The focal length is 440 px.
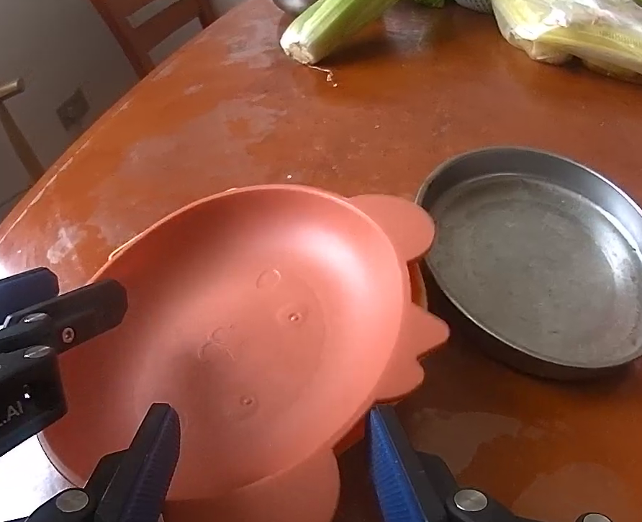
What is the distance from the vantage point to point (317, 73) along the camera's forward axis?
0.359m

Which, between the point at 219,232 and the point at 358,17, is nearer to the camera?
the point at 219,232

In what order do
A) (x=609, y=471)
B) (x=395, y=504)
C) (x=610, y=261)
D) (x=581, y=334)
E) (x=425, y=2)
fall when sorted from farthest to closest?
(x=425, y=2) > (x=610, y=261) > (x=581, y=334) > (x=609, y=471) > (x=395, y=504)

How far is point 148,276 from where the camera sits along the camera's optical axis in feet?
0.596

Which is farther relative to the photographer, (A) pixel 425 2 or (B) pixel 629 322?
(A) pixel 425 2

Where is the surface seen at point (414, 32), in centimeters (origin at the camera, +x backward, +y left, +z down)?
(-41.3, -10.2, -23.8)

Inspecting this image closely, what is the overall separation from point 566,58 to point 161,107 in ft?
1.226

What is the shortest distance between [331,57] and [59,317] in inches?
13.33

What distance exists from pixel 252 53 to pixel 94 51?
966mm

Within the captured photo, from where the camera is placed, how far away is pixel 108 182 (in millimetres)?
288

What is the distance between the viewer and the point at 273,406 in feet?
0.475

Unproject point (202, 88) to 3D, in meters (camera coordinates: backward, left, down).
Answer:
(-0.368, 0.102, -0.156)

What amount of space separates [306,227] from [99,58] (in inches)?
49.11

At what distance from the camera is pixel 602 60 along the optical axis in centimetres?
32.1

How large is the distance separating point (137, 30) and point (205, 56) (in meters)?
0.644

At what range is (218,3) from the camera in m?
1.129

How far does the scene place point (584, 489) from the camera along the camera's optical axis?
130 millimetres

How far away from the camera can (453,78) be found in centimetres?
33.6

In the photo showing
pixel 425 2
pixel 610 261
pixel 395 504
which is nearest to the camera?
pixel 395 504

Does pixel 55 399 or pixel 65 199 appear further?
pixel 65 199

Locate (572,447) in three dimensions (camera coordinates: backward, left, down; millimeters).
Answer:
(-142, -100, 69)

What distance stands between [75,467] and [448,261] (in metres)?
0.176

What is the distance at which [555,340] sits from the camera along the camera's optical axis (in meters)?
0.172
